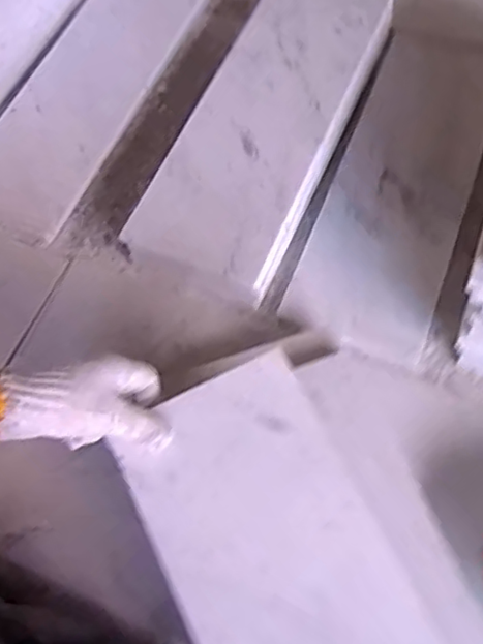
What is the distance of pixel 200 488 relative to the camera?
0.480 meters

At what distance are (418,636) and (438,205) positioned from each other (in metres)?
0.457

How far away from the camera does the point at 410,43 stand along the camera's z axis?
0.852 metres

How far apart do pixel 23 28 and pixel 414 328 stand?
2.080ft

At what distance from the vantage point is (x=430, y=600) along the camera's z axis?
19.75 inches

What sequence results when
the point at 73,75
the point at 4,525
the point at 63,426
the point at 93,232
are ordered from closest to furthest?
the point at 63,426, the point at 4,525, the point at 93,232, the point at 73,75

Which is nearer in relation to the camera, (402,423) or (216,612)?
(216,612)

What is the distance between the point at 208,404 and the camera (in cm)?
49.3

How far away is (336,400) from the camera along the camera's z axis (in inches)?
21.57

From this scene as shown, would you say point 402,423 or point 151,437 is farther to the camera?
point 402,423

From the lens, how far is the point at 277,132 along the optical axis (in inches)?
27.05

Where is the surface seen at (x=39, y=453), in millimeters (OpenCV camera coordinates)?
(-198, 128, 618)

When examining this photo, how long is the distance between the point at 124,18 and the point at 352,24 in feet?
1.078

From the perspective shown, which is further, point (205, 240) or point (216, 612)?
point (205, 240)

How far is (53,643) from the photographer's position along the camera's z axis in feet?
1.434

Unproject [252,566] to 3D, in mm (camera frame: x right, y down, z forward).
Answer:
(8, 177, 466)

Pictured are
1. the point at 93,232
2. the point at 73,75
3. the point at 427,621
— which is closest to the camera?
the point at 427,621

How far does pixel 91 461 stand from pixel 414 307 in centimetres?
36.9

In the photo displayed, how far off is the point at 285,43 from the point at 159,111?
0.185 metres

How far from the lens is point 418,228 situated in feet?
2.370

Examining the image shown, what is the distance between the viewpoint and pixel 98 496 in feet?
1.985

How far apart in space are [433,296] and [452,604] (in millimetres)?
304

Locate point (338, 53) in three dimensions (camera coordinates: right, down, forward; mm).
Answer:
(116, -321, 742)
